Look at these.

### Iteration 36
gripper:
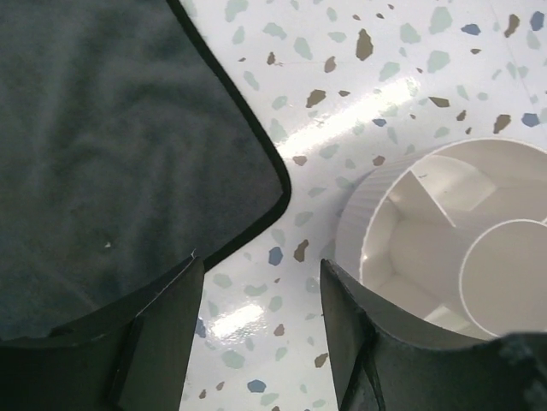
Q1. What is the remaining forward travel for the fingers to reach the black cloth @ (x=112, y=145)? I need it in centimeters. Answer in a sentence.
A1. The black cloth @ (x=112, y=145) is 13.4 centimeters ahead.


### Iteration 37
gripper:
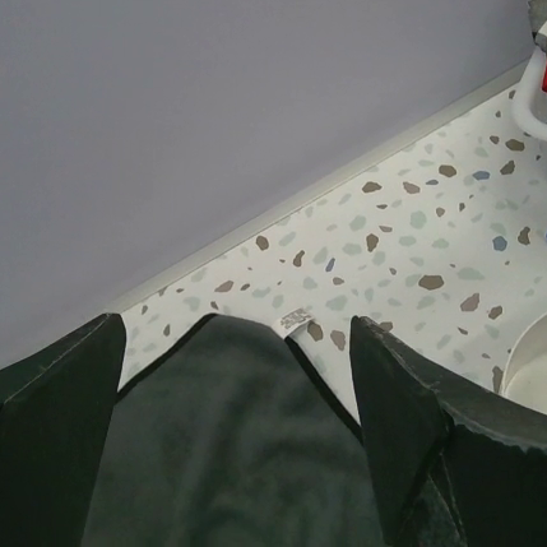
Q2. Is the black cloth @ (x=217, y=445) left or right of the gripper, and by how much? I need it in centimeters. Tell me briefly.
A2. 3.0 centimeters left, approximately.

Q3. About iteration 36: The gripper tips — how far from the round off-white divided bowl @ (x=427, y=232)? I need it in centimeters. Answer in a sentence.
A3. The fingertips are 11.6 centimeters from the round off-white divided bowl @ (x=427, y=232).


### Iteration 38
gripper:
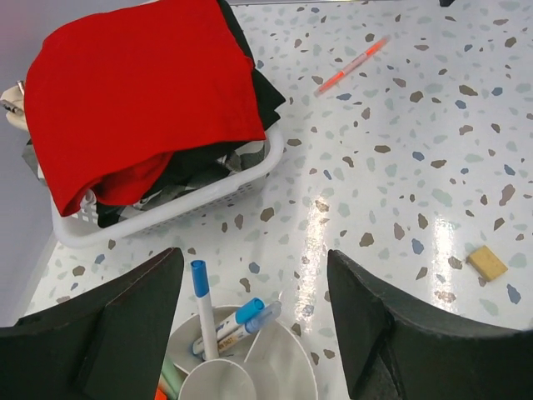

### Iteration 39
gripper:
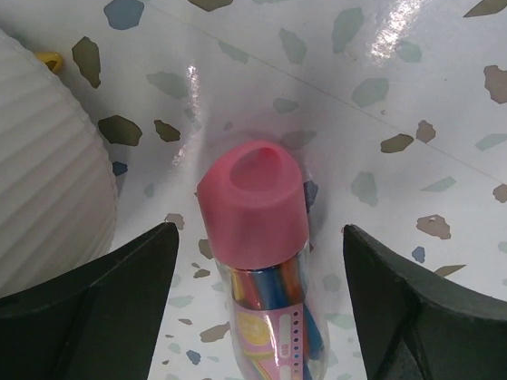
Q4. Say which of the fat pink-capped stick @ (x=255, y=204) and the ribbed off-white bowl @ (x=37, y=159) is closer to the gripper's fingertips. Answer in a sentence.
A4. The fat pink-capped stick is nearest.

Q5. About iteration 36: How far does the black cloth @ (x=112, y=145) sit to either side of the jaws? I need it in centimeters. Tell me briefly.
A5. For the black cloth @ (x=112, y=145): 12.4 centimeters left.

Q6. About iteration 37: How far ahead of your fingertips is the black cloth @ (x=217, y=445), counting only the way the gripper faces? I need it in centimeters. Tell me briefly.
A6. About 7.1 centimeters, forward only.

